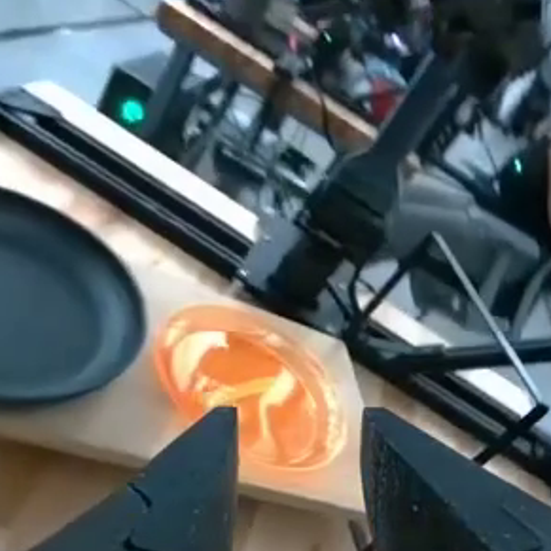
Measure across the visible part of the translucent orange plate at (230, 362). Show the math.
Real size ≈ 15.6 cm
Opposite edges: (165, 324), (337, 451)
Size in the image = √((337 - 165)² + (451 - 324)²) = 214 px
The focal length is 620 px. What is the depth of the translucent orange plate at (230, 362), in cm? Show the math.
Depth = focal length × real size / size in the image = 620 × 15.6 / 214 = 45.2 cm
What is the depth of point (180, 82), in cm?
178.9
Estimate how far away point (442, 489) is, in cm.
7.3
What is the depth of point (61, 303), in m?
0.40
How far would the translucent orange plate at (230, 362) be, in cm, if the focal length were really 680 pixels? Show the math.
Depth = focal length × real size / size in the image = 680 × 15.6 / 214 = 49.6 cm
